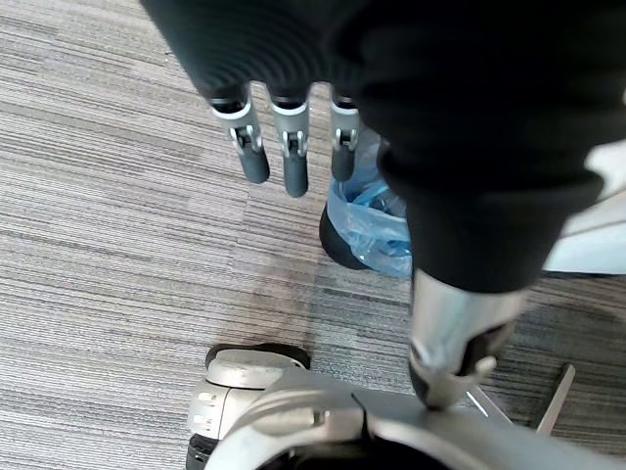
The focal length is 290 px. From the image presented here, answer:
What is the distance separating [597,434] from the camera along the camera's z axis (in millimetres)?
639

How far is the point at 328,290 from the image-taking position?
595mm

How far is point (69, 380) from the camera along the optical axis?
0.48 meters

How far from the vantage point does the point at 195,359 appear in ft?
1.71

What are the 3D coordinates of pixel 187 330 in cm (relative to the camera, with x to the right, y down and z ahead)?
(-24.1, 15.4, 52.9)

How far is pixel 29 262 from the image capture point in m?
0.50

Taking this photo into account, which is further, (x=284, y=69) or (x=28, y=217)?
(x=28, y=217)

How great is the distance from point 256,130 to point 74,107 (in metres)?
0.66

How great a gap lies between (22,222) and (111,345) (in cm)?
26.9

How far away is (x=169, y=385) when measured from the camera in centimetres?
50.7

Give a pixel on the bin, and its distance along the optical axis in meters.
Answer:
(368,229), 0.313 meters

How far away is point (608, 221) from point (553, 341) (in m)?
0.44

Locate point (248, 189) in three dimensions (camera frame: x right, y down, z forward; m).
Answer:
(-0.150, -0.112, 0.605)

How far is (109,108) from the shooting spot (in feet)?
1.92

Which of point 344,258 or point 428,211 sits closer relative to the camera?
point 428,211

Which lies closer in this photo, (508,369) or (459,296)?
(459,296)

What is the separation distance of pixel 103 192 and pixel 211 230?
20.6cm

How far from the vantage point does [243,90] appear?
9.9cm
